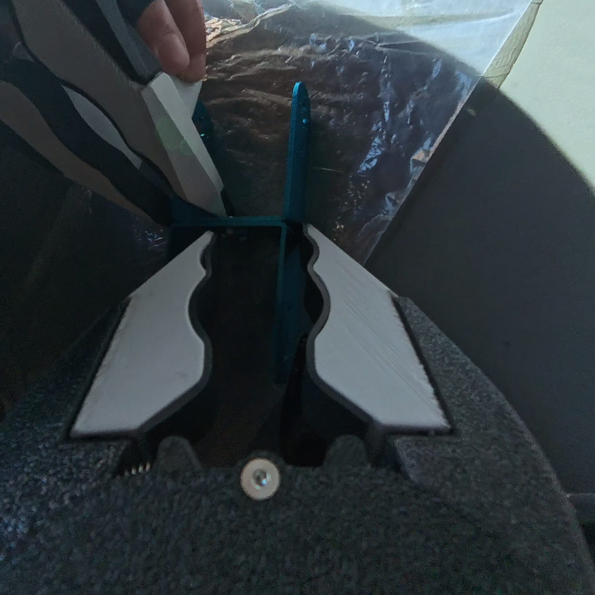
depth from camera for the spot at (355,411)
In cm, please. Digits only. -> 6.9
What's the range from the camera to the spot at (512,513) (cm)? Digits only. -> 5.8
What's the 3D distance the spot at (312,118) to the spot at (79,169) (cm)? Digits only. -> 10.8
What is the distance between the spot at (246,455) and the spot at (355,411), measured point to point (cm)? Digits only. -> 10.6
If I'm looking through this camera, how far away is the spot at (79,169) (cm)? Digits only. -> 13.0
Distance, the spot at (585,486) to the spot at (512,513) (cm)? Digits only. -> 9.5
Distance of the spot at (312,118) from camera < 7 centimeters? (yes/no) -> No.
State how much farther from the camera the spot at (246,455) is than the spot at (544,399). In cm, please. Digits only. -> 2.8
